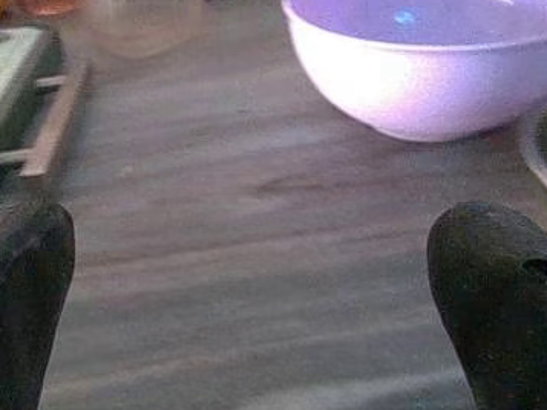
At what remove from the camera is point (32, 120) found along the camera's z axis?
32.3 centimetres

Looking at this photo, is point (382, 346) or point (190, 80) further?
point (190, 80)

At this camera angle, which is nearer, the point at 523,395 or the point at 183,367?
the point at 523,395

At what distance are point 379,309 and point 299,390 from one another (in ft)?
0.140

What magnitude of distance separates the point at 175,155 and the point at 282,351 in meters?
0.133

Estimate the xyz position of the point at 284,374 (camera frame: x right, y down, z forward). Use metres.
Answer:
(0.003, 0.052, 0.189)

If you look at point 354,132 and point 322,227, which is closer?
point 322,227

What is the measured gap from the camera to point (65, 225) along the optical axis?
0.095 meters

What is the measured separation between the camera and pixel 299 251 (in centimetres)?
23.5

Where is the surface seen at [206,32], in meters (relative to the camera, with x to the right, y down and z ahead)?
(-0.049, -0.123, 0.432)

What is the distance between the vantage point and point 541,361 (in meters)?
0.073

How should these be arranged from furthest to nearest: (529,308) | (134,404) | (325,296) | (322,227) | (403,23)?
(403,23)
(322,227)
(325,296)
(134,404)
(529,308)

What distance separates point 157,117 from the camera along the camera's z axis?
1.085 ft

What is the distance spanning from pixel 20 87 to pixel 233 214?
0.161 metres

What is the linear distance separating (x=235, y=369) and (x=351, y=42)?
5.30 inches

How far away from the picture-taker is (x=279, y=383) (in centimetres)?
18.7

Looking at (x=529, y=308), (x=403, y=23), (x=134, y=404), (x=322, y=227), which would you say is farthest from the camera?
(x=403, y=23)

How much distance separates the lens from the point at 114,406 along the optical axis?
181mm

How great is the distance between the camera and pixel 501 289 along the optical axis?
0.264ft

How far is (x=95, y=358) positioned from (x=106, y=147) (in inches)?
5.52

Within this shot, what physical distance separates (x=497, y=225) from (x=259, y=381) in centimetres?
11.5

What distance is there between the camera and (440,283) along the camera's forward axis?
0.326 ft

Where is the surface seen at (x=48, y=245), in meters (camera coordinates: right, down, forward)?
(-0.033, 0.006, 0.085)
